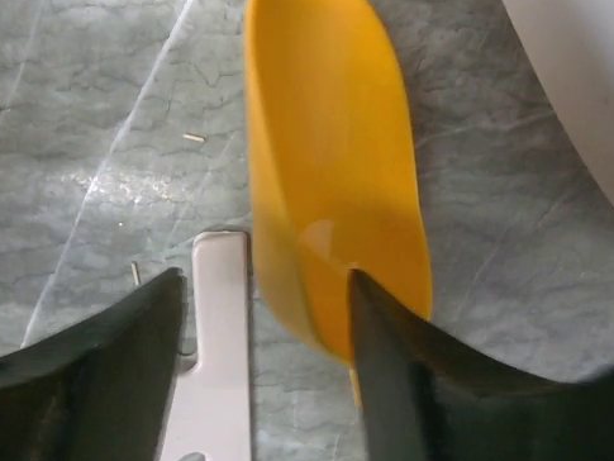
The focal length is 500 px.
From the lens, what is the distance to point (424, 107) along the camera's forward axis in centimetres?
17.5

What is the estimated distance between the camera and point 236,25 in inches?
6.48

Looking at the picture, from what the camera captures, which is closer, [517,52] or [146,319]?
[146,319]

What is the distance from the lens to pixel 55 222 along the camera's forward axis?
0.614ft

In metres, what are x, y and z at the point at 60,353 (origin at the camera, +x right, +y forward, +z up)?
(-0.042, 0.082, -0.021)

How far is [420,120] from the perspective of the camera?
0.177 meters

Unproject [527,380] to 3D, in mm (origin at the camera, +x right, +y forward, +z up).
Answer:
(32, 74, -22)

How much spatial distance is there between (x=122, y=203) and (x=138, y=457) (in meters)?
0.105

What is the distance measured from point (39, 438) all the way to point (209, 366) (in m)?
0.143

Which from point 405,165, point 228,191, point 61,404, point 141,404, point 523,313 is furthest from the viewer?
point 523,313

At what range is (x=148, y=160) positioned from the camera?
179mm

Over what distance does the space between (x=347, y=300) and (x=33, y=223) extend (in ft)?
0.412

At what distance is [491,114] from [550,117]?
0.068 feet

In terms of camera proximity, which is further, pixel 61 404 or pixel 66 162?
pixel 66 162

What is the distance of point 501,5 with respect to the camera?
0.541 feet

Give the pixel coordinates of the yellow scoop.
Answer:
[331, 146]

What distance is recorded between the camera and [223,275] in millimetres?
190

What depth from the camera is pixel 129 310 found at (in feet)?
0.346
